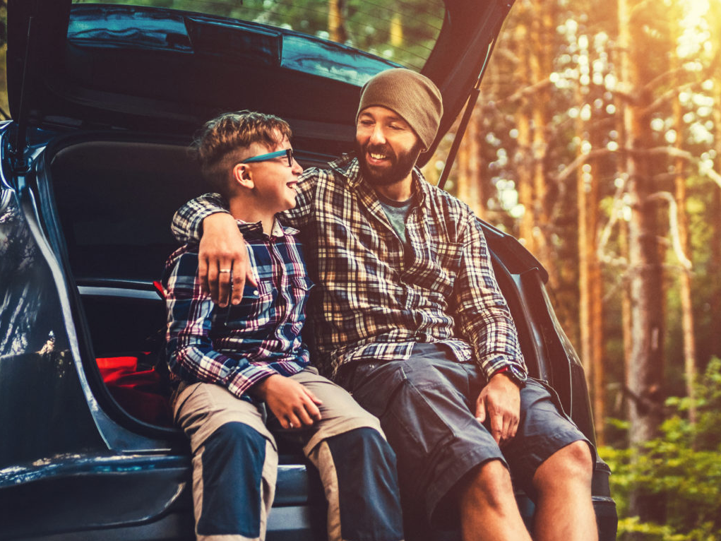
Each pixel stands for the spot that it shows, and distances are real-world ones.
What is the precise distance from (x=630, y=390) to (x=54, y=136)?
7.60m

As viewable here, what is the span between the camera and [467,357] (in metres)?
3.01

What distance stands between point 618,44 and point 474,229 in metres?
6.99

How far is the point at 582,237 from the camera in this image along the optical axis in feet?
57.2

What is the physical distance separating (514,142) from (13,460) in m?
16.4

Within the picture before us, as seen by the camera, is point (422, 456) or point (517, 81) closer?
point (422, 456)

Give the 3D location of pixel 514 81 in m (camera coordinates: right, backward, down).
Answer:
(2.32, -14.93, -2.84)

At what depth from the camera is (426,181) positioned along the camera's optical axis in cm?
324

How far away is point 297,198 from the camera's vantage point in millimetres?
3008

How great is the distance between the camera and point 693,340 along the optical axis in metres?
22.7

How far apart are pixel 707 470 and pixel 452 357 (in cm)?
786

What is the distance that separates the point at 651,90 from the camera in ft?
32.4

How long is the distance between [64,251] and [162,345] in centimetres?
41

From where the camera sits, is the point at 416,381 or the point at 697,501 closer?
the point at 416,381

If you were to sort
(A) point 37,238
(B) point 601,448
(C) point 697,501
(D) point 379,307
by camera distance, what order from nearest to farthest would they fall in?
(A) point 37,238 < (D) point 379,307 < (C) point 697,501 < (B) point 601,448

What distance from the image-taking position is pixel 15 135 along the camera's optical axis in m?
2.86

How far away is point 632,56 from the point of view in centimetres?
957

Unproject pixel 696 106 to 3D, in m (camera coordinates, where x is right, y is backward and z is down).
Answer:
(6.86, -19.88, -3.35)

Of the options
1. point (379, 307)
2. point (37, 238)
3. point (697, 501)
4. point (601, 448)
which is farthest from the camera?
point (601, 448)

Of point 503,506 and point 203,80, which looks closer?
point 503,506

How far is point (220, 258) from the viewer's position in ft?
8.60

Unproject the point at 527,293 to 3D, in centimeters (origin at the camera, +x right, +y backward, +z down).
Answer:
(57, -337, 8)

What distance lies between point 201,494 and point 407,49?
2.13 m
